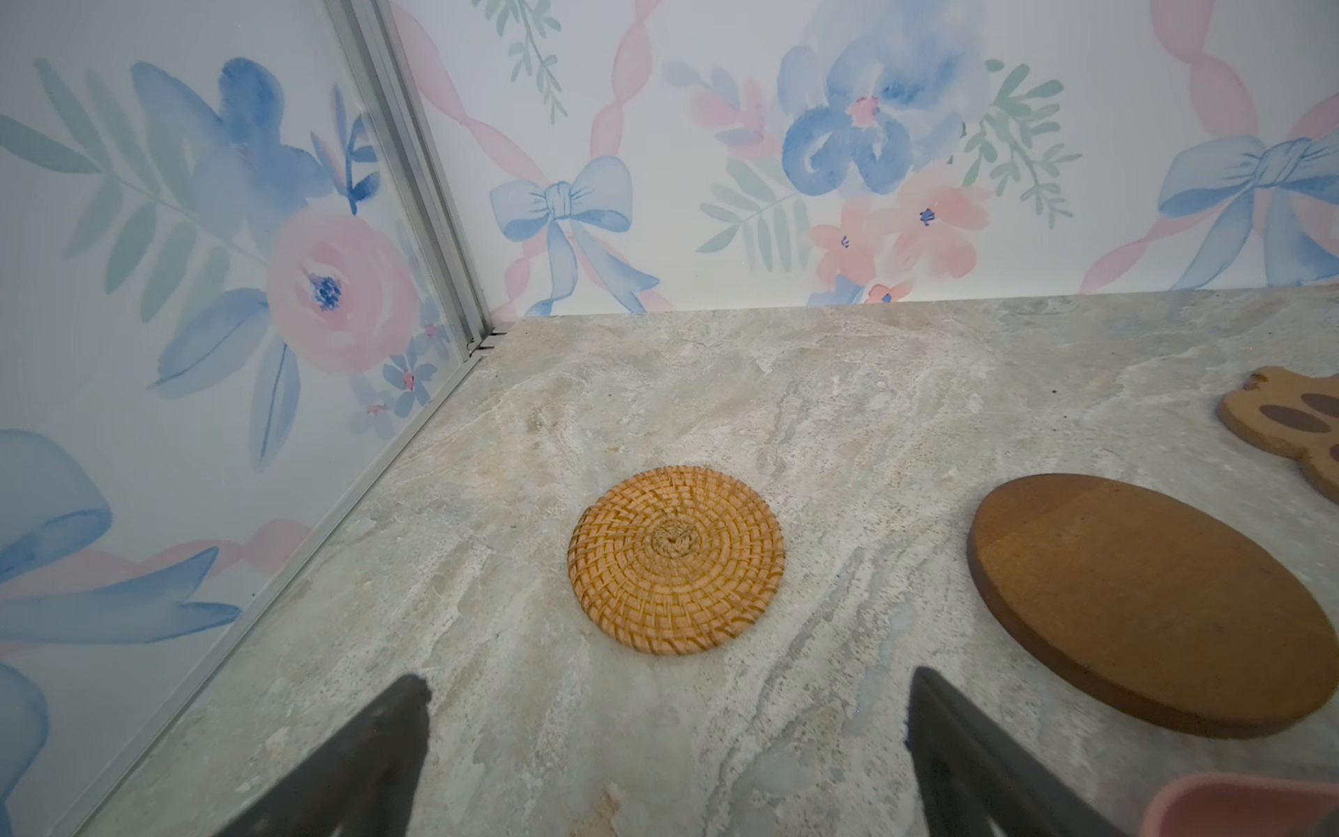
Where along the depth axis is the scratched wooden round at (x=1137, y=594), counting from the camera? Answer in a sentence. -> That's 7.3 inches.
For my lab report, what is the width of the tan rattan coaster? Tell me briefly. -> 4.1 inches, roughly.
